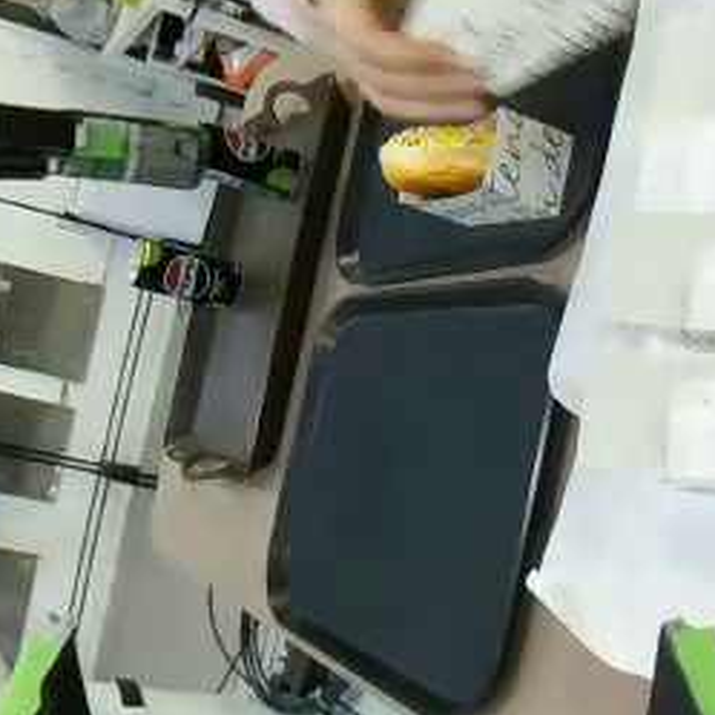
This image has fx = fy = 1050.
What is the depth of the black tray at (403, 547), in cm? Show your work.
Physical size ~ 25.6 cm
Edges: (373, 682), (463, 287)
Size in the image = sqrt((463 - 373)**2 + (682 - 287)**2) = 405 px
Distance from the camera = focal length * physical size / size in the image = 1050 * 25.6 / 405 = 66.4 cm
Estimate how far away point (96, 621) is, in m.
4.056
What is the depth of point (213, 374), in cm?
100.1
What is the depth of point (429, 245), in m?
0.699
